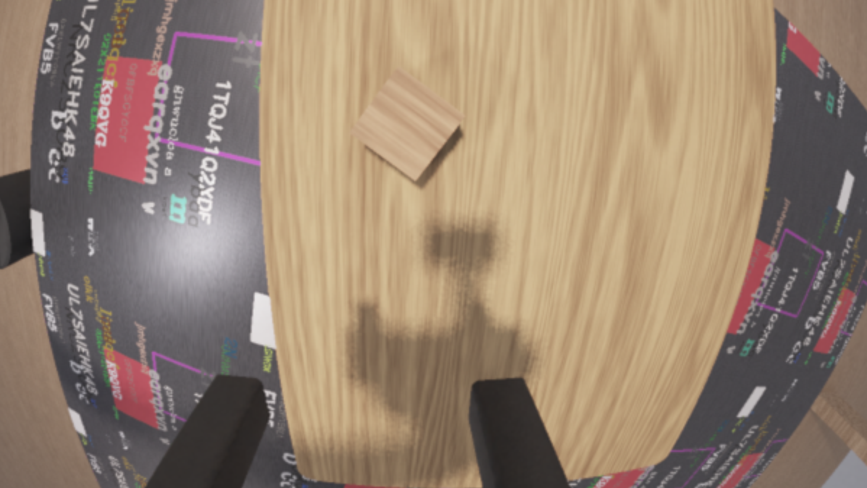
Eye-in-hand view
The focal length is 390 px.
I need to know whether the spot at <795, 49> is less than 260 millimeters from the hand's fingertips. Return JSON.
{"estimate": false}

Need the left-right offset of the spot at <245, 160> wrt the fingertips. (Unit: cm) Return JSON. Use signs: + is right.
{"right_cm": -8.9}

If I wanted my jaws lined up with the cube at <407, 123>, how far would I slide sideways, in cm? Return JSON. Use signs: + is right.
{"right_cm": 1.1}

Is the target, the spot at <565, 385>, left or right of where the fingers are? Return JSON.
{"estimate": "right"}

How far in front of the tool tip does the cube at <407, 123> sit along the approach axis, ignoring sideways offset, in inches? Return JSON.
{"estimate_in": 4.5}

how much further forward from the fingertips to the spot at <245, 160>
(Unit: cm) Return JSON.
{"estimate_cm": 15.7}

